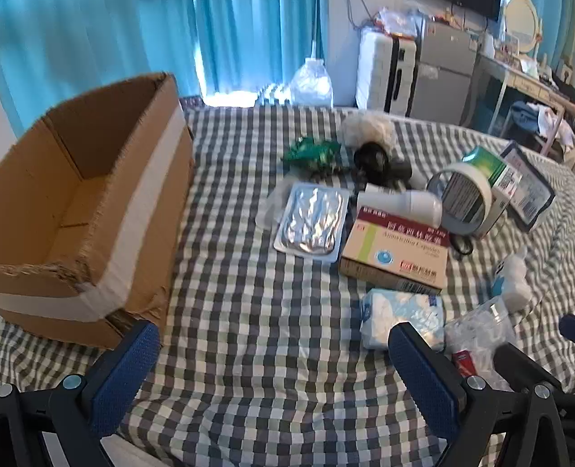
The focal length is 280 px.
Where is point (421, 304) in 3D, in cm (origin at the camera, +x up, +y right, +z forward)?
(-6.5, 12.6, 23.3)

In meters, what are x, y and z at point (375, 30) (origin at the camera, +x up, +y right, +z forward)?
(1.263, 0.561, 1.324)

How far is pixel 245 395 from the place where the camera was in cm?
21.0

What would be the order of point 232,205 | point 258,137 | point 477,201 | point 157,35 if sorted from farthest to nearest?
point 157,35 → point 258,137 → point 232,205 → point 477,201

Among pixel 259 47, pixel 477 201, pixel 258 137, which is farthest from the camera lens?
pixel 259 47

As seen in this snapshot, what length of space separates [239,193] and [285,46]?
1.874 meters

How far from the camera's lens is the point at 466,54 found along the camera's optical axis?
1194mm

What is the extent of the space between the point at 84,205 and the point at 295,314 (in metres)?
0.354

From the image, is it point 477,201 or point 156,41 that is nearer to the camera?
point 477,201

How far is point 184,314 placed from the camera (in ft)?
0.856

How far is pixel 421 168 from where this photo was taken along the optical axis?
0.408 metres

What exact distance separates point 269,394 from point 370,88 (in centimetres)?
172.1

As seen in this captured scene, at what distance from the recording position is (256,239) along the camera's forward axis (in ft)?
1.056

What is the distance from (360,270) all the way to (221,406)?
0.184 meters

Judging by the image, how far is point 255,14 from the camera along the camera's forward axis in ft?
4.988

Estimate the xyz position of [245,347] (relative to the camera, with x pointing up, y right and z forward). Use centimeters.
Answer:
(-10.6, -3.8, 24.2)

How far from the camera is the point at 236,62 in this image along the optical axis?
1.819 metres

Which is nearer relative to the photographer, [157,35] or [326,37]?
[157,35]

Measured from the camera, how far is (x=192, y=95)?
5.689ft

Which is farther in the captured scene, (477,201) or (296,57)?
(296,57)

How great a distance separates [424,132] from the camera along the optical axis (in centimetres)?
42.7

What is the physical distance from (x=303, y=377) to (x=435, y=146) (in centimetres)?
42.0

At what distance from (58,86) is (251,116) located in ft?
2.453
